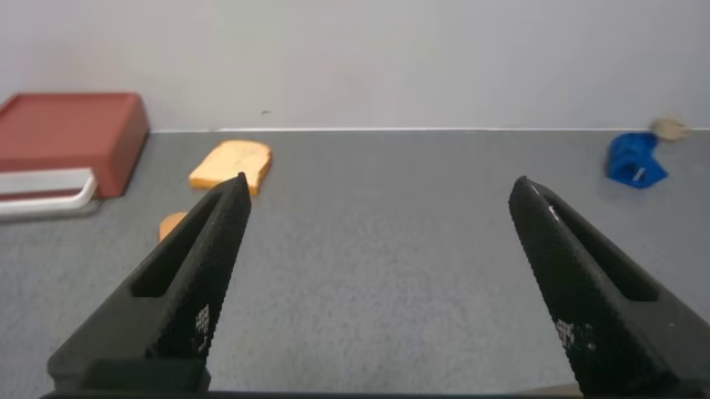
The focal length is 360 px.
Q: Need to know the nearer one: the surface at (20, 147) or the surface at (373, 61).
A: the surface at (20, 147)
Q: In this picture, how far from the camera is the surface at (564, 75)?
A: about 30.3 inches
Q: What's the depth to the surface at (101, 134)?
A: about 21.3 inches
Q: Which is farther from the spot the photo was taken from, the surface at (692, 57) or the surface at (115, 235)?
A: the surface at (692, 57)
Q: Estimate the camera's range to the surface at (686, 91).
A: about 33.4 inches
Q: Distance from the surface at (692, 57) to the surface at (564, 75)?
A: about 12.0 inches
